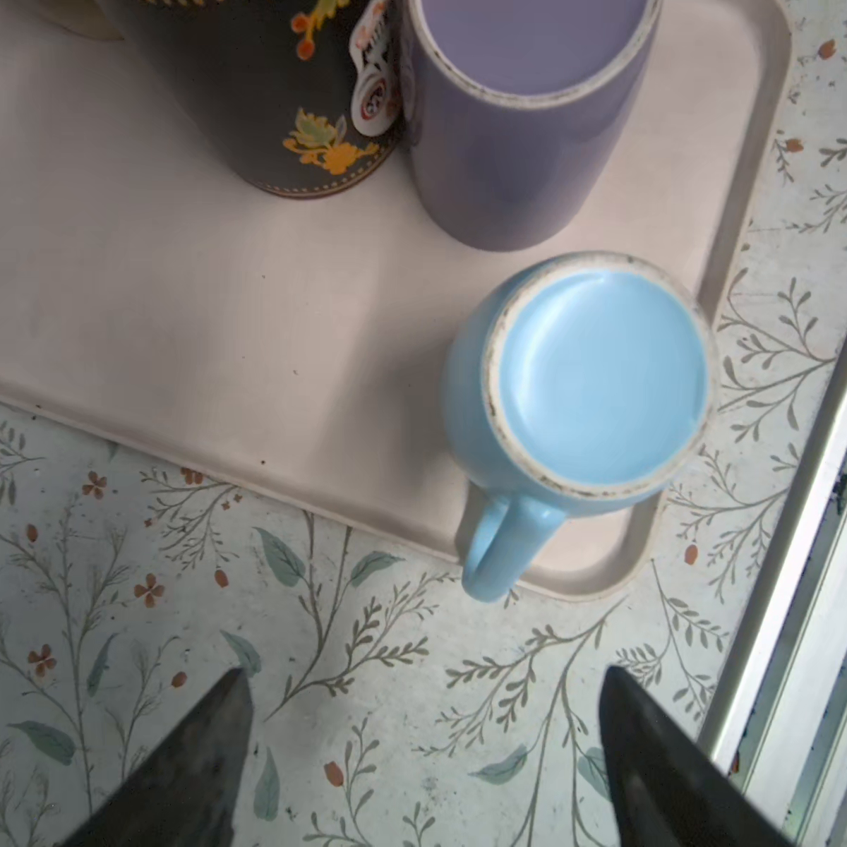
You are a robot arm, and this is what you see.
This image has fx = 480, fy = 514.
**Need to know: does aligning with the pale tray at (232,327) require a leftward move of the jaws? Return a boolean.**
True

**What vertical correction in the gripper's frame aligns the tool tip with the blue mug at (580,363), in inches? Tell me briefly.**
You'd move 1.8 inches up.

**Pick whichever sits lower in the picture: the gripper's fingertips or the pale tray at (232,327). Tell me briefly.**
In the picture, the gripper's fingertips appear lower than the pale tray at (232,327).

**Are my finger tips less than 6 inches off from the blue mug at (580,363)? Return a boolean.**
True

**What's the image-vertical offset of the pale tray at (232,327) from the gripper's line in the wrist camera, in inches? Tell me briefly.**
0.9 inches up in the tool frame.

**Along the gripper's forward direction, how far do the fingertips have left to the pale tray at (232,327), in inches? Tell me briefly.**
6.3 inches in the pointing direction.

